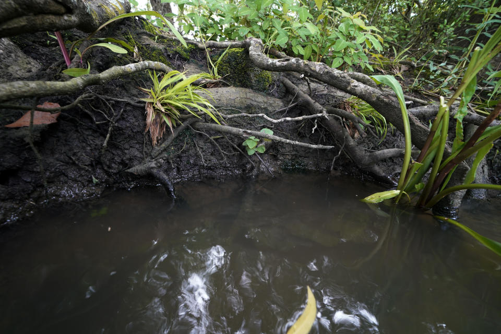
In this picture, how far from the camera is the brown dead leaf at (38, 116)?

That's 74.6 cm.

What is the distance between the brown dead leaf at (38, 116) and point (172, 95), measured point to point?

Straight line: 41.7 cm.

Which is the closer of the two, the green leaf at (145, 13) or the tree root at (342, 85)?

Going with the green leaf.

Relative to the camera, is point (6, 275) nearer than the green foliage at (174, 102)?

Yep

Depth reading at the thin branch at (255, 134)?

Its depth is about 94.8 cm.

